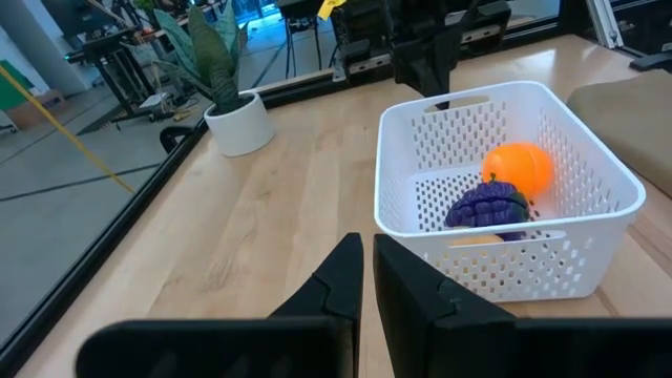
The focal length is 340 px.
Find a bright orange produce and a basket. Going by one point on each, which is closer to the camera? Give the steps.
Bright orange produce: at (519, 163), depth ~ 29.5 cm
Basket: at (549, 266), depth ~ 20.5 cm
Depths: 20.5 < 29.5
Closer to the camera: basket
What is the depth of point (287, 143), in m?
0.555
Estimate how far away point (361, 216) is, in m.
0.360
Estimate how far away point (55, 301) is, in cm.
35.7
